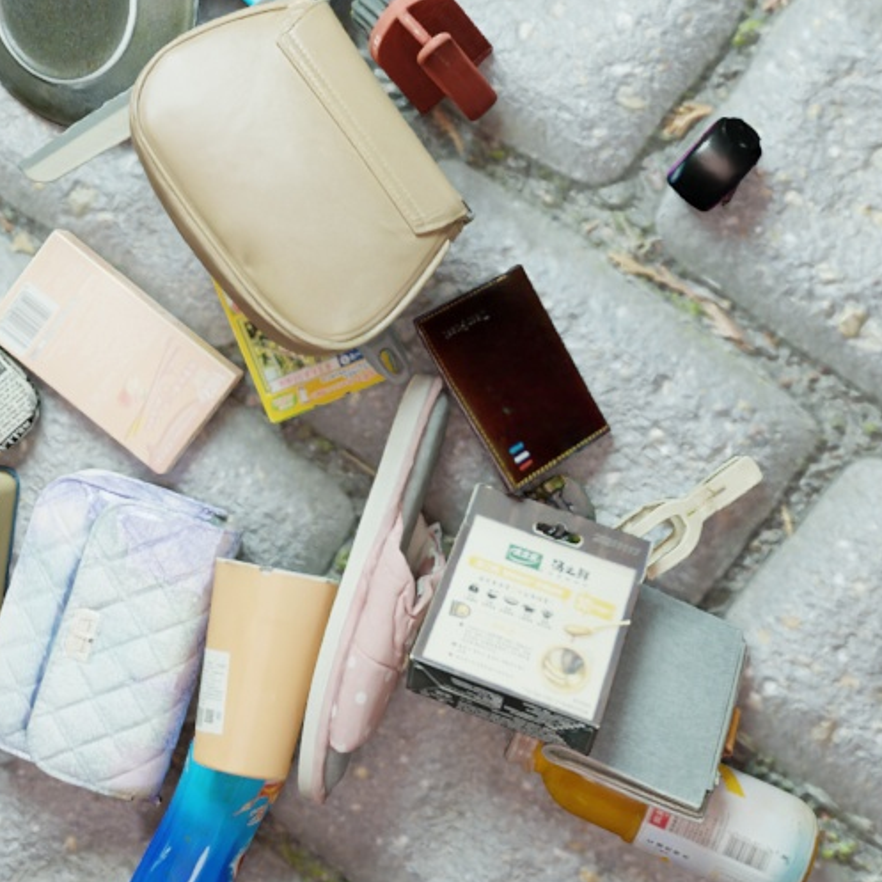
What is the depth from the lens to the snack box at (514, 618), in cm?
96.2
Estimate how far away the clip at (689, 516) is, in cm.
99.6
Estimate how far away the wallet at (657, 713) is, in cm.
98.5
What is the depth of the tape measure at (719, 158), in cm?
99.4
